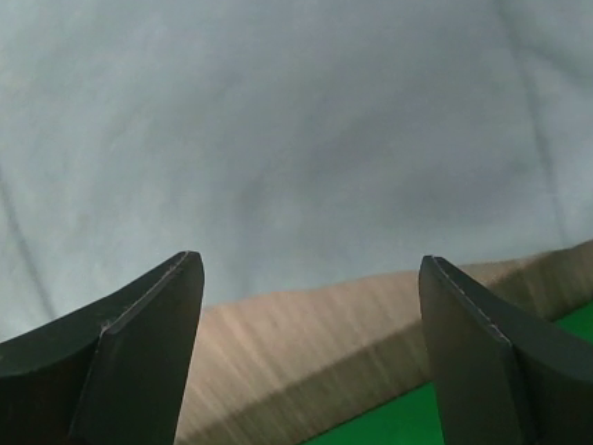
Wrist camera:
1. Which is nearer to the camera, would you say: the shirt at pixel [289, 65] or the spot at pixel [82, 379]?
Should be the spot at pixel [82, 379].
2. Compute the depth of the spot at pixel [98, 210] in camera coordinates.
Estimated at 18.5 cm.
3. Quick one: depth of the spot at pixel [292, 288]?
Roughly 19.9 cm.
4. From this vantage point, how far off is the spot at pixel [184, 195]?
The depth is 18.3 cm.
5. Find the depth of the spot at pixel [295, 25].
Around 16.1 cm.
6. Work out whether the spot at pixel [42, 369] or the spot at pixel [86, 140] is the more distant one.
Looks like the spot at pixel [86, 140].
